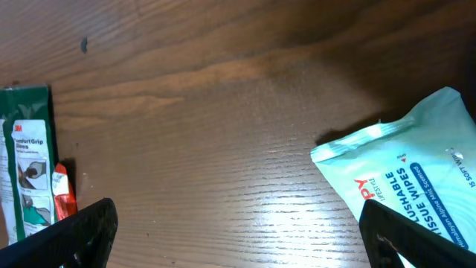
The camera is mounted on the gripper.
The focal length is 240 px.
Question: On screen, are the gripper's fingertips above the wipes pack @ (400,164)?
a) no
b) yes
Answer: a

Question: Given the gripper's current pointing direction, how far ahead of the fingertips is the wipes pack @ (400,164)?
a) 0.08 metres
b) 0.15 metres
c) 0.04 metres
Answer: c

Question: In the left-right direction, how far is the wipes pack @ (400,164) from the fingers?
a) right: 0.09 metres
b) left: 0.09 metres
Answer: a

